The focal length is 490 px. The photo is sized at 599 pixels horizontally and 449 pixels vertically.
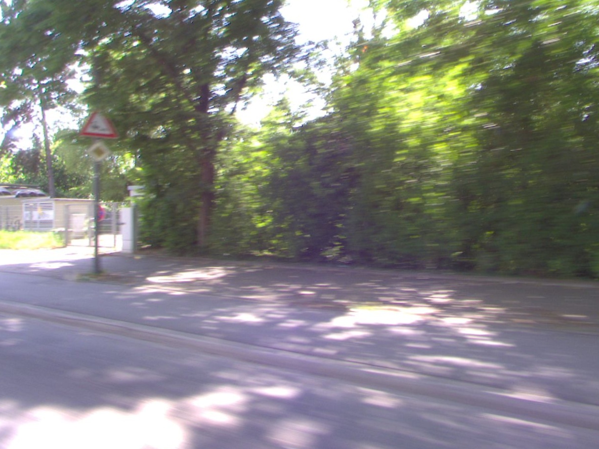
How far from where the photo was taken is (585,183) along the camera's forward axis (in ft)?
28.2

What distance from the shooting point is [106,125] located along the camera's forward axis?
11.1m

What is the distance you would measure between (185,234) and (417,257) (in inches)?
279

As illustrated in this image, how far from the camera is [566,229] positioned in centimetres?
886

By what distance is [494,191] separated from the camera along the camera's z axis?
9447mm

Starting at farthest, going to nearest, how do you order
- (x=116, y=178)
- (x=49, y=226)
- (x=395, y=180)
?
(x=116, y=178)
(x=49, y=226)
(x=395, y=180)

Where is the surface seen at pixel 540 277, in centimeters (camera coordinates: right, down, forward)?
(476, 101, 947)

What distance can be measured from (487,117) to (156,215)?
1099 centimetres

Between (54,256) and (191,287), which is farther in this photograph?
(54,256)

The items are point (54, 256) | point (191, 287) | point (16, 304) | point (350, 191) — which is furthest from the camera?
point (54, 256)

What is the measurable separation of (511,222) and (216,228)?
7.86 metres

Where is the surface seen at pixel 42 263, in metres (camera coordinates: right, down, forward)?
(-7.15, 1.02, 13.80)

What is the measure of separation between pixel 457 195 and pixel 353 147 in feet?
8.93

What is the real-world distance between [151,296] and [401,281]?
483cm

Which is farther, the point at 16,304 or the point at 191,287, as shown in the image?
the point at 191,287

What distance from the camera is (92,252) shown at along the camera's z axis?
16.8 m

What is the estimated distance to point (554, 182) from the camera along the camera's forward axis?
8.82m

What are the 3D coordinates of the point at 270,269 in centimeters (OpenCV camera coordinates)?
(-71, 105, 1197)

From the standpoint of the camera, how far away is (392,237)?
1066 cm

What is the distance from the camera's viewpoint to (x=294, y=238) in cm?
1241

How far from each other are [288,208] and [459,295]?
5.31 metres

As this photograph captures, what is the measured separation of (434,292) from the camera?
27.6 ft

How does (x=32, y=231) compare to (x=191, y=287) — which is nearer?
(x=191, y=287)
